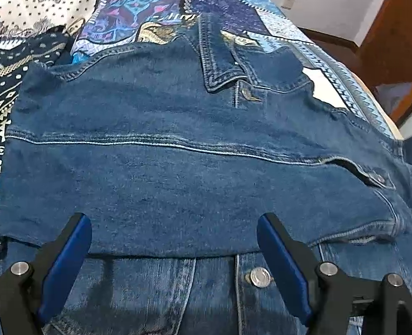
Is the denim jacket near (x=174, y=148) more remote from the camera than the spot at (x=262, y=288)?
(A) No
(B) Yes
(B) Yes
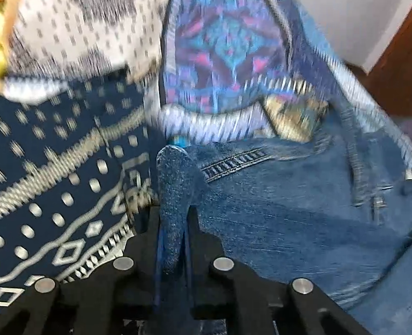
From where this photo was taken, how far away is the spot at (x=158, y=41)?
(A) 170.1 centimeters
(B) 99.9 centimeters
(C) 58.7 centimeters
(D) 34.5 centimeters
(D) 34.5 centimeters
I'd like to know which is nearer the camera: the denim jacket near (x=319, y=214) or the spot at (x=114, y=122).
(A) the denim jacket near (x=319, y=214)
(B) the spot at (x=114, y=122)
(A) the denim jacket near (x=319, y=214)
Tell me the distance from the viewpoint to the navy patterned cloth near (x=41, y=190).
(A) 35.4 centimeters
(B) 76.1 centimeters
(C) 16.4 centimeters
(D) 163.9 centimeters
(C) 16.4 centimeters
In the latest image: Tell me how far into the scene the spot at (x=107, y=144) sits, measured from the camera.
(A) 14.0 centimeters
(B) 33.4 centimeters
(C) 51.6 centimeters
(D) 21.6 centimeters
(D) 21.6 centimeters
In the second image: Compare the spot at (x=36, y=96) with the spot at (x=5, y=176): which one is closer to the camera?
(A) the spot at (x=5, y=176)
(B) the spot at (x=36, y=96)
(A) the spot at (x=5, y=176)
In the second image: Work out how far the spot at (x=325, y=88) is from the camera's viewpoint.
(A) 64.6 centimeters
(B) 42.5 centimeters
(B) 42.5 centimeters
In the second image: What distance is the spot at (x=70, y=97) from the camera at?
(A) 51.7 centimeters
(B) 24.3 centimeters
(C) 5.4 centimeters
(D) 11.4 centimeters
(B) 24.3 centimeters
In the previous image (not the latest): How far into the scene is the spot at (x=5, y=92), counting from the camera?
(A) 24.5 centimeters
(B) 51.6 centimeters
(A) 24.5 centimeters
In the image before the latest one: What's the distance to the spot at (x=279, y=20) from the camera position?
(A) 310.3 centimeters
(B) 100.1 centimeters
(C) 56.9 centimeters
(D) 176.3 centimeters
(C) 56.9 centimeters
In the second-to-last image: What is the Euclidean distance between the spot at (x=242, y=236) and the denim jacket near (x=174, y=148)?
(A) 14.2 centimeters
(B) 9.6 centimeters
(B) 9.6 centimeters
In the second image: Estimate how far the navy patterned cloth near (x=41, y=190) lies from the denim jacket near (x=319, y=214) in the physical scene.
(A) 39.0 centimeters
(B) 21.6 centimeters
(B) 21.6 centimeters
